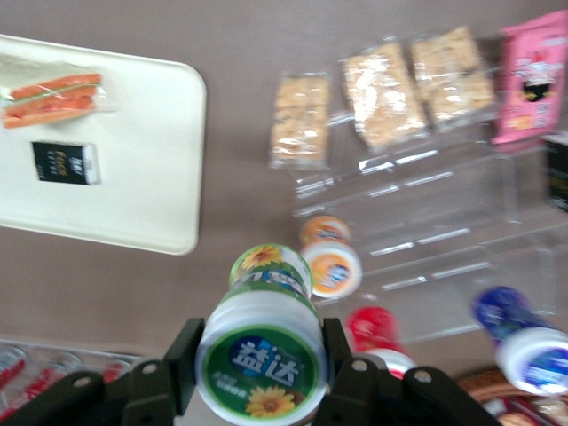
**Question:** What's the distance from my viewpoint to the surface at <209, 122>?
A: 94.1 centimeters B: 21.3 centimeters C: 44.8 centimeters
**Answer:** C

**Question:** How far off is the surface at <263, 181> from whoever took this picture?
A: 116.9 centimeters B: 29.9 centimeters C: 74.2 centimeters D: 47.1 centimeters
**Answer:** D

**Question:** For the log: distance between the surface at <263, 181> and the surface at <389, 382>?
A: 38.5 centimeters B: 80.7 centimeters C: 169.3 centimeters
**Answer:** A

**Question:** camera to the surface at <20, 206> distance pls
A: 51.0 centimeters B: 28.9 centimeters
**Answer:** A

**Question:** Estimate how far from the lens the surface at <389, 382> is.
A: 15.7 centimeters B: 10.4 centimeters
**Answer:** B

